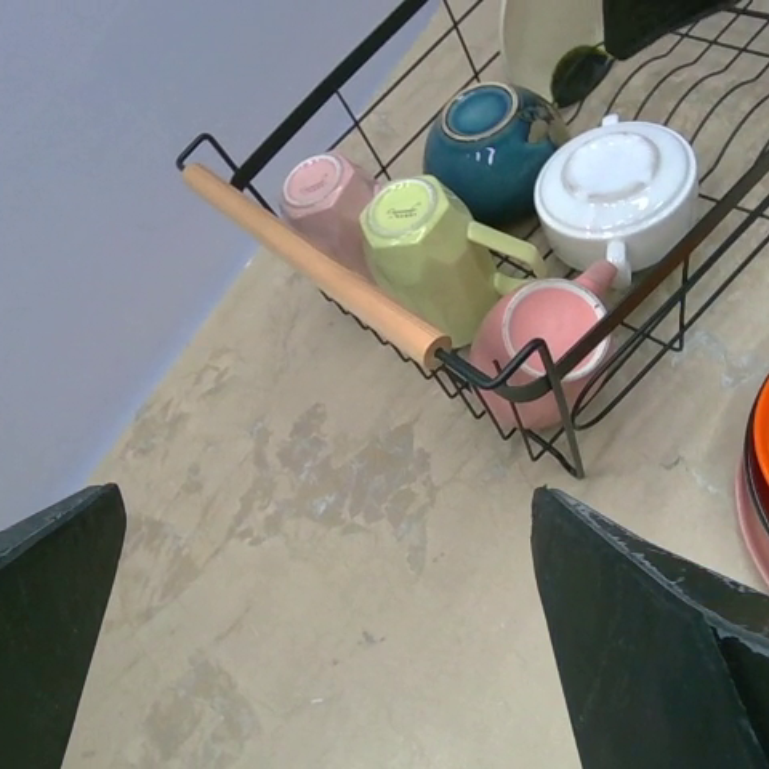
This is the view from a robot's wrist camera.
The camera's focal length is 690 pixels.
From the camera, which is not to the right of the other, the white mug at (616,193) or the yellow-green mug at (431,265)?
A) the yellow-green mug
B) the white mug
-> A
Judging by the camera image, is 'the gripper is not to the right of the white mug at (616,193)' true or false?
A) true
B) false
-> A
